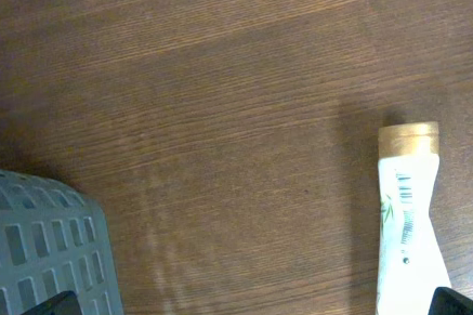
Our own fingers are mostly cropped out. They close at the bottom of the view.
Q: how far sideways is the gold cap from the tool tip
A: 12.8 centimeters to the right.
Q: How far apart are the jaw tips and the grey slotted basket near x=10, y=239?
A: 19.3 centimeters.
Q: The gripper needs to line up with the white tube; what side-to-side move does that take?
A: 13.3 centimeters to the right.
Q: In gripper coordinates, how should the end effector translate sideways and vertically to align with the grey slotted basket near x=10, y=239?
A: 15.2 centimeters to the left, 5.2 centimeters down.
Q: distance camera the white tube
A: 29.7 centimeters.
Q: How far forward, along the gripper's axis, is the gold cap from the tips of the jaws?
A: 20.8 centimeters.
